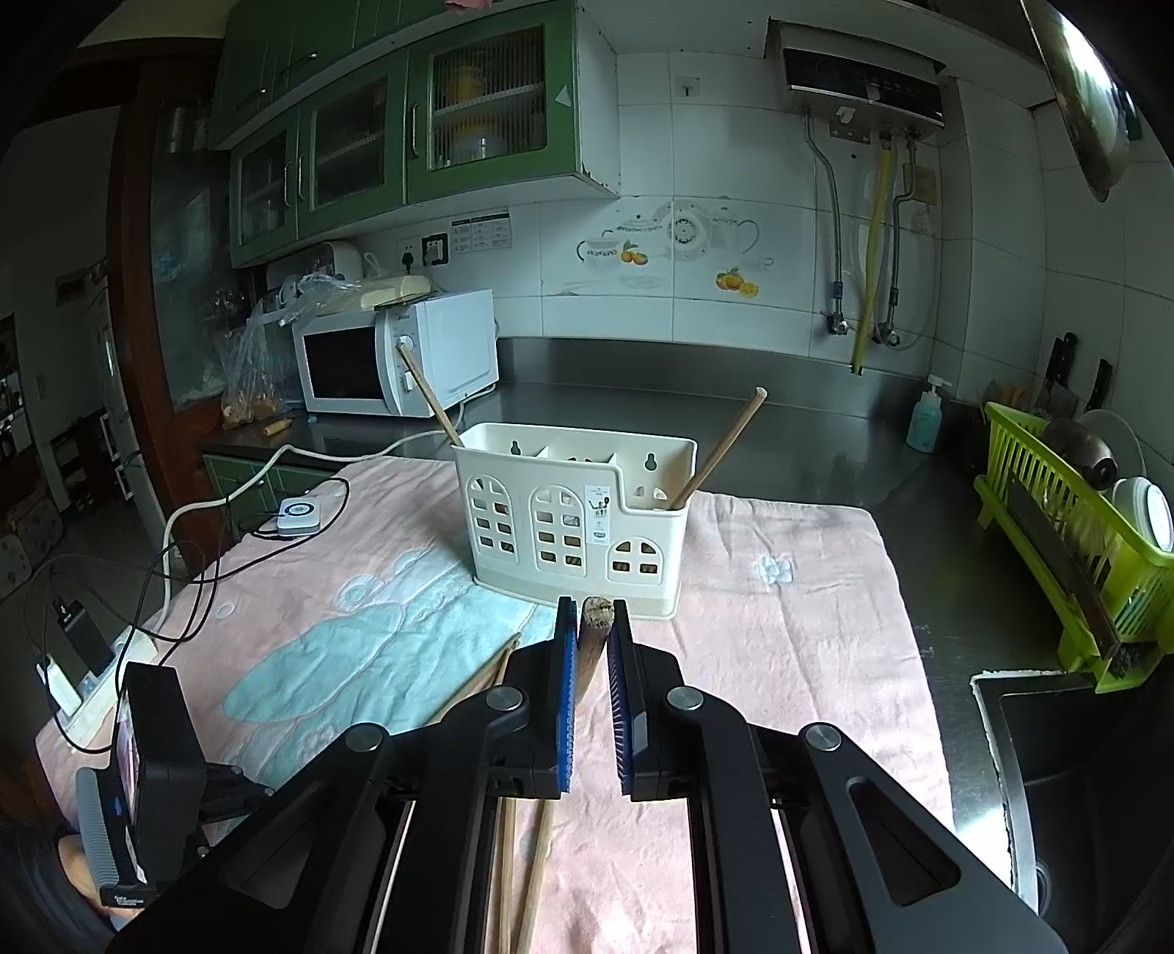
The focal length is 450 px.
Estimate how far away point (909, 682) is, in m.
0.284
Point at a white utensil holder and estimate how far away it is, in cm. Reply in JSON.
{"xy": [569, 511], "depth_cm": 34.7}
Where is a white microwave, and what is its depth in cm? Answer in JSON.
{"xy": [352, 369], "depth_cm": 89.7}
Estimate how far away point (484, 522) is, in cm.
38.7
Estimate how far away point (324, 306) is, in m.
0.853
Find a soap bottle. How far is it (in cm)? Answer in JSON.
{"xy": [927, 412], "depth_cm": 72.7}
